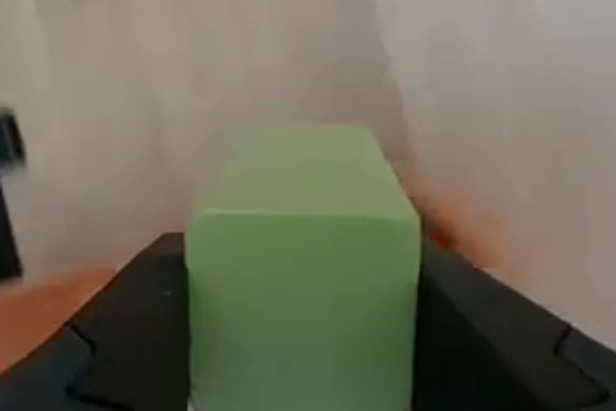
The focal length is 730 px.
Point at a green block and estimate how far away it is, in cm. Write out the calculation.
Location: (304, 226)
Edge pixels: (188, 274), (418, 274)
Size in pixels = 418 - 188 = 230 px
Actual size: about 2.9 cm
Distance = focal length * actual size / size in pixels = 730 * 2.9 / 230 = 9.2 cm
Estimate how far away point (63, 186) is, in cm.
31.6
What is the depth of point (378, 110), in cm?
25.0
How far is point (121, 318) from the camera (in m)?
0.076
